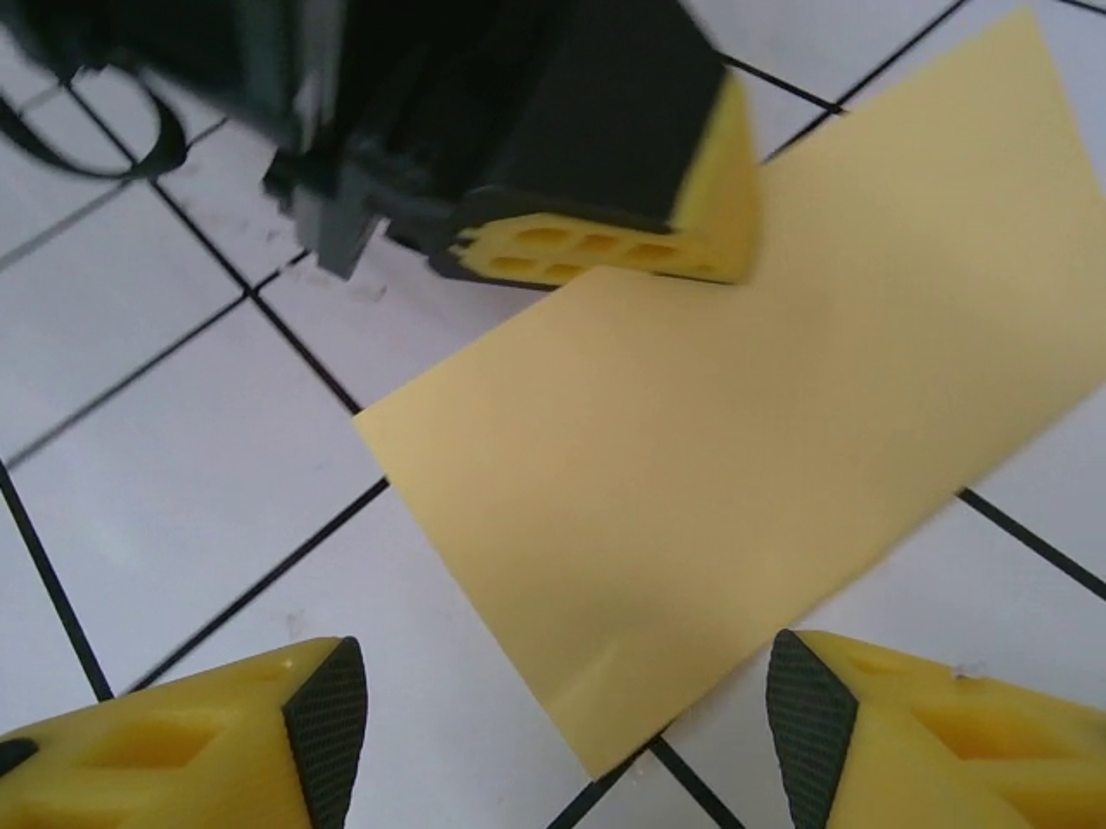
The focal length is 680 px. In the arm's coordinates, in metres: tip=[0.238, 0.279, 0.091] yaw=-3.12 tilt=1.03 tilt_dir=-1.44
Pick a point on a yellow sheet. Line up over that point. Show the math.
Yellow sheet: pixel (659, 465)
Where the gripper would land: (621, 736)
Error right in the picture ≈ 0.014 m
Error up in the picture ≈ 0.050 m
Picture right, in the arm's axes = (cos(yaw), sin(yaw)) = (cos(-3.12), sin(-3.12)) = (-1.000, -0.022)
Picture up, in the arm's axes = (-sin(yaw), cos(yaw)) = (0.022, -1.000)
Move = error right × picture right + error up × picture up = 0.014 × (-1.000, -0.022) + 0.050 × (0.022, -1.000) = (-0.013, -0.050) m
New position = tip + move = (0.238, 0.279) + (-0.013, -0.050) = (0.225, 0.229) m
Distance to move = √((-0.013)² + (-0.050)²) = 0.052 m
Lined up already (within 0.02 m)? 0.052 ≥ 0.02, so no
